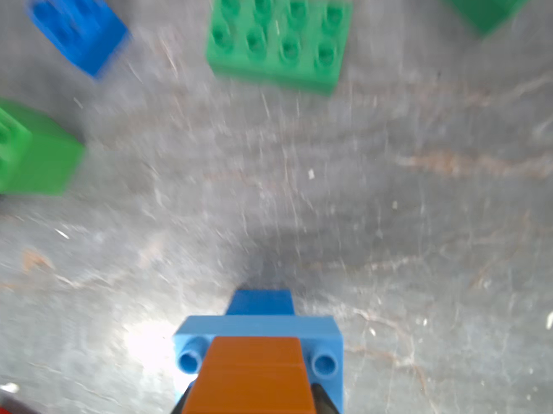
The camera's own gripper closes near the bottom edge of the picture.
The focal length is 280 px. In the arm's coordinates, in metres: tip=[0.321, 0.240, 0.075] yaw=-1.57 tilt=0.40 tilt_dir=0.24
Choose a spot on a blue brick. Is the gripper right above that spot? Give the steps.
Blue brick: pixel (71, 13)
Where the gripper would land: (256, 397)
Gap right in the picture ≈ -0.095 m
Gap up in the picture ≈ 0.147 m
Picture right, in the arm's axes = (cos(yaw), sin(yaw)) = (cos(-1.57), sin(-1.57)) = (0.001, -1.000)
Picture up, in the arm's axes = (-sin(yaw), cos(yaw)) = (1.000, 0.001)
Move = gap right × picture right + gap up × picture up = -0.095 × (0.001, -1.000) + 0.147 × (1.000, 0.001) = (0.147, 0.095) m
Target = tip + move = (0.321, 0.240) + (0.147, 0.095) = (0.468, 0.335) m
Length of the move = √(0.147² + 0.095²) = 0.175 m
Lined up (within 0.02 m)? 0.175 ≥ 0.02, so no
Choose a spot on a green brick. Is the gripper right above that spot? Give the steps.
Green brick: pixel (278, 34)
Where the gripper would land: (256, 397)
Gap right in the picture ≈ 0.004 m
Gap up in the picture ≈ 0.134 m
Picture right, in the arm's axes = (cos(yaw), sin(yaw)) = (cos(-1.57), sin(-1.57)) = (0.001, -1.000)
Picture up, in the arm's axes = (-sin(yaw), cos(yaw)) = (1.000, 0.001)
Move = gap right × picture right + gap up × picture up = 0.004 × (0.001, -1.000) + 0.134 × (1.000, 0.001) = (0.134, -0.004) m
Target = tip + move = (0.321, 0.240) + (0.134, -0.004) = (0.455, 0.236) m
Length of the move = √(0.134² + (-0.004)²) = 0.134 m
Lined up (within 0.02 m)? 0.134 ≥ 0.02, so no
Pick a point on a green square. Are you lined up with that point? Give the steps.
Green square: pixel (488, 6)
Where the gripper would land: (256, 397)
Gap right in the picture ≈ 0.098 m
Gap up in the picture ≈ 0.145 m
Picture right, in the arm's axes = (cos(yaw), sin(yaw)) = (cos(-1.57), sin(-1.57)) = (0.001, -1.000)
Picture up, in the arm's axes = (-sin(yaw), cos(yaw)) = (1.000, 0.001)
Move = gap right × picture right + gap up × picture up = 0.098 × (0.001, -1.000) + 0.145 × (1.000, 0.001) = (0.145, -0.098) m
Target = tip + move = (0.321, 0.240) + (0.145, -0.098) = (0.466, 0.142) m
Length of the move = √(0.145² + (-0.098)²) = 0.175 m
Lined up (within 0.02 m)? 0.175 ≥ 0.02, so no
